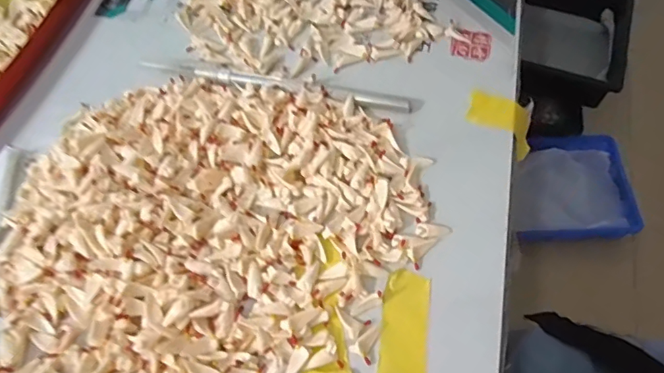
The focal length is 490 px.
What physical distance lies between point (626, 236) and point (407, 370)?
3.160 ft

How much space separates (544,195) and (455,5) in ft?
2.766

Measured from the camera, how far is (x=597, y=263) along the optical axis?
0.972 meters

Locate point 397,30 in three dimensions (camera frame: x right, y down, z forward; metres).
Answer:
(0.038, -0.090, 0.287)

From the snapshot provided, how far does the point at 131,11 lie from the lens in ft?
1.017

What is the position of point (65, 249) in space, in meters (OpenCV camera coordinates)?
(-0.115, 0.028, 0.223)

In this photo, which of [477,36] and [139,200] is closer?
[139,200]

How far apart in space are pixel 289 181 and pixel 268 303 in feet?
0.196

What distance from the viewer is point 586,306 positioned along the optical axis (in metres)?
0.954

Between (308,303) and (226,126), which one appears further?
(226,126)

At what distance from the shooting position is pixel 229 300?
213 millimetres

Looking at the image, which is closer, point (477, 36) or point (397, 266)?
point (397, 266)

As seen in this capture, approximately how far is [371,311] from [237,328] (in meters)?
0.056

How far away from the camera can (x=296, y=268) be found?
8.62 inches

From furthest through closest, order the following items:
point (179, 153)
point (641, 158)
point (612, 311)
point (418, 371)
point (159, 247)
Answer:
point (641, 158), point (612, 311), point (179, 153), point (159, 247), point (418, 371)

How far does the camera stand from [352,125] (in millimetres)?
251

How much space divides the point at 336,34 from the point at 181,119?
0.332 feet

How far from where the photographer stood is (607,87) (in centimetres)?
99.9

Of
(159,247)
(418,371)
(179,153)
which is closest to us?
(418,371)

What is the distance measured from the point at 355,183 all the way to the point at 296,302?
6.2 cm

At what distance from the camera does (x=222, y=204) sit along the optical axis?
0.233 metres

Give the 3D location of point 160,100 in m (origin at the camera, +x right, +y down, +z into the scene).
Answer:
(-0.087, -0.044, 0.261)

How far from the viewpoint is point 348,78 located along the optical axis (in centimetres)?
27.7
